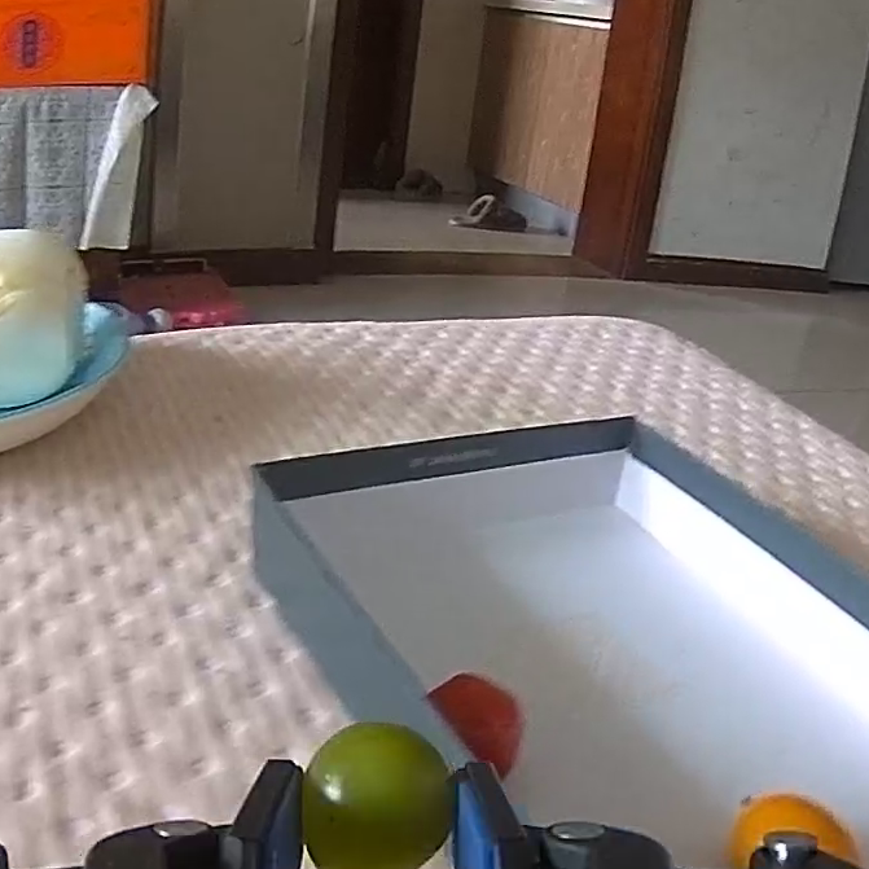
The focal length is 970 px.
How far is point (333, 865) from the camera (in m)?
0.146
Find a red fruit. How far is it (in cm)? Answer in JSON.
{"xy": [479, 703], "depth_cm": 25.3}
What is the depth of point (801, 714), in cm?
30.3
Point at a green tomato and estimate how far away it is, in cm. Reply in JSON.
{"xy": [378, 808], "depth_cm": 14.4}
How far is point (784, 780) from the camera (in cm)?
27.4
